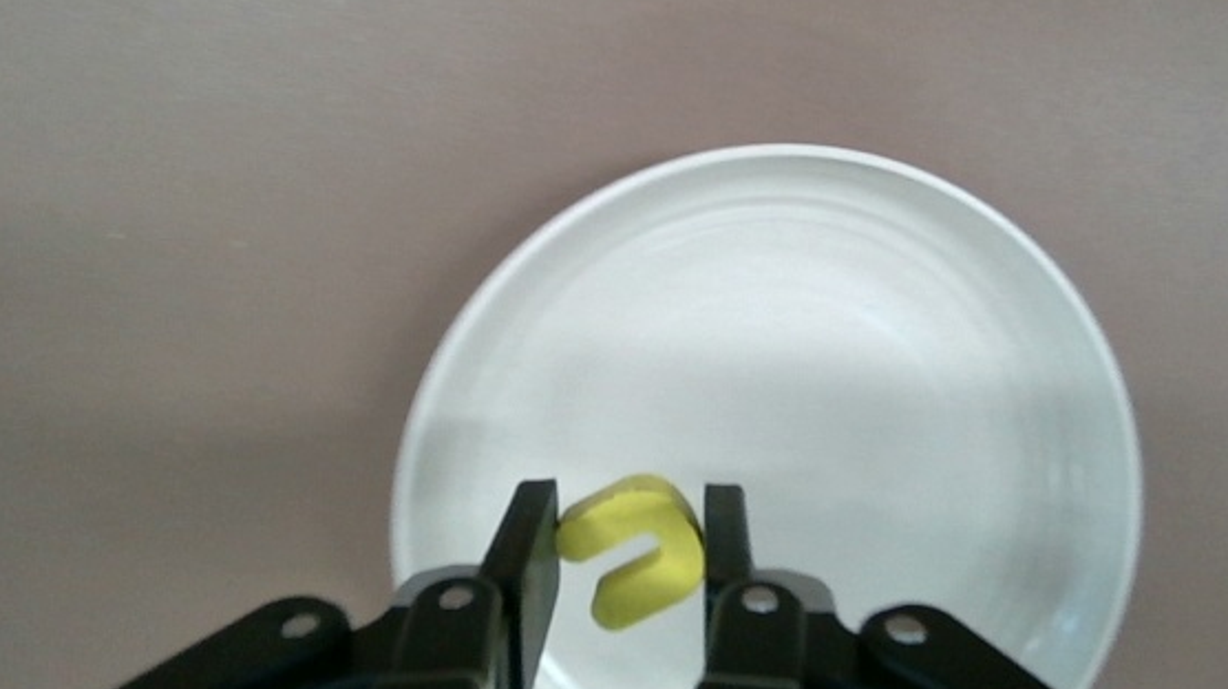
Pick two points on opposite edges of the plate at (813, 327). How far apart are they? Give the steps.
True span ~ 18.7 cm
Edge pixels: (447, 333), (1139, 456)
Apparent span = sqrt((1139 - 447)**2 + (456 - 333)**2) = 703 px
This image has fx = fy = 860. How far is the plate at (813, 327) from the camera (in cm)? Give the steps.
Depth = focal length * true span / apparent span = 860 * 18.7 / 703 = 22.9 cm
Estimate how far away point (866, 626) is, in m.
0.112
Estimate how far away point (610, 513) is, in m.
0.158
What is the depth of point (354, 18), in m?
0.231
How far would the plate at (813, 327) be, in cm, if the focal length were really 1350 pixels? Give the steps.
Depth = focal length * true span / apparent span = 1350 * 18.7 / 703 = 35.9 cm
